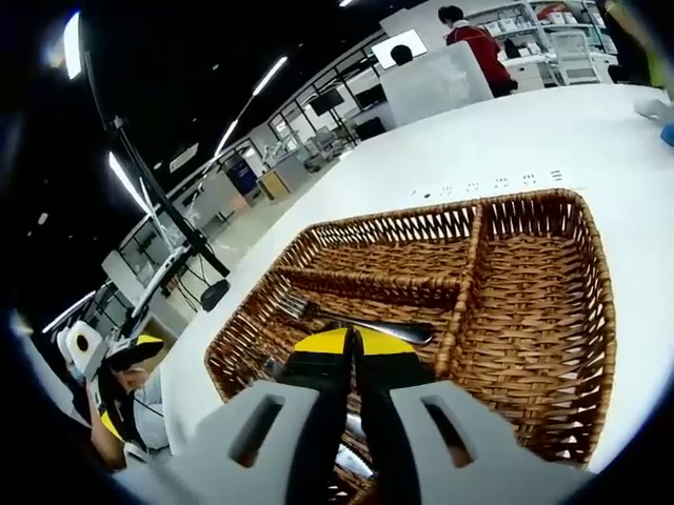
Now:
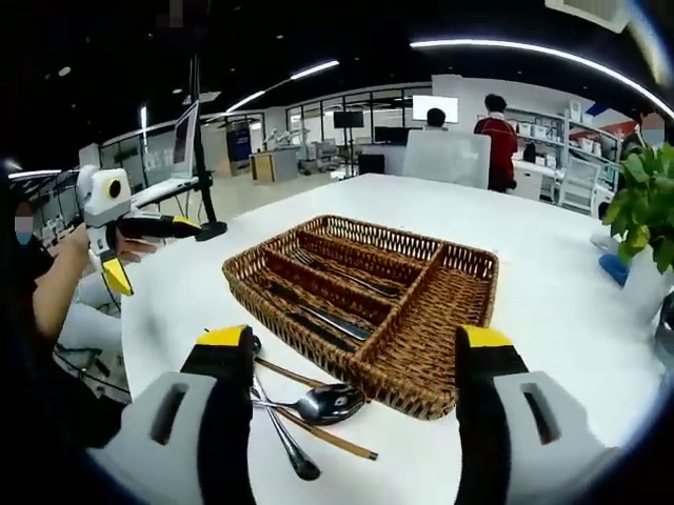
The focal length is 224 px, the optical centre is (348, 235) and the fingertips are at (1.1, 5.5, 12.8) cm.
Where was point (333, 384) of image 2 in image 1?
out of view
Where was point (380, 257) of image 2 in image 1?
[391, 268]
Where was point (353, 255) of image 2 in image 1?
[348, 284]
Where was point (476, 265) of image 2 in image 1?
[546, 217]
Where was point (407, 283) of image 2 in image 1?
[442, 306]
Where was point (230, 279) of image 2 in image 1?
[214, 373]
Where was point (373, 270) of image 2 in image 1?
[384, 298]
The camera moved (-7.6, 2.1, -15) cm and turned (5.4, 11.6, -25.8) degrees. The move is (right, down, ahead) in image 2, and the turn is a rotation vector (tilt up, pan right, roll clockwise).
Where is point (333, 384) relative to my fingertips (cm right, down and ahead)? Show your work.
Match in image 1: out of view, so can't triangulate
Estimated depth ≈ 17.1 cm
Right of the camera ≈ -1.4 cm
Down from the camera ≈ 13.7 cm
From the fingertips = (right, down, depth) − fingertips = (-1.4, 13.7, 17.1) − (1.1, 5.5, 12.8) = (-2.5, 8.2, 4.3) cm
Would the fingertips close on that exact spot? no
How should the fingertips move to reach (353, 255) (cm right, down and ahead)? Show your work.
Match in image 1: (348, 284)
Lens distortion: small
Without the rotation = (348, 284) rotated by (-5.4, -11.6, 25.8) degrees = (275, 292)
Parallax in x = 275 − 353 = -78 px
Pixels from centre = 275 − 348 = -73 px
Depth = (focal length × move right − pixels from centre × move ahead) / parallax = (224 × (-7.6) − (-73) × (-15)) / (-78) = (-1702.4 − 1095) / (-78) = -2797.4 / (-78) = 35.9 cm
Right of the camera = (x − centre x) × depth / focal length = (353 − 348) × 35.9 / 224 = 0.8 cm
Down from the camera = (y − centre y) × depth / focal length = (255 − 235) × 35.9 / 224 = 3.2 cm
From the fingertips = (right, down, depth) − fingertips = (0.8, 3.2, 35.9) − (1.1, 5.5, 12.8) = (-0.3, -2.3, 23.1) cm
Would the fingertips close on that exact spot? no
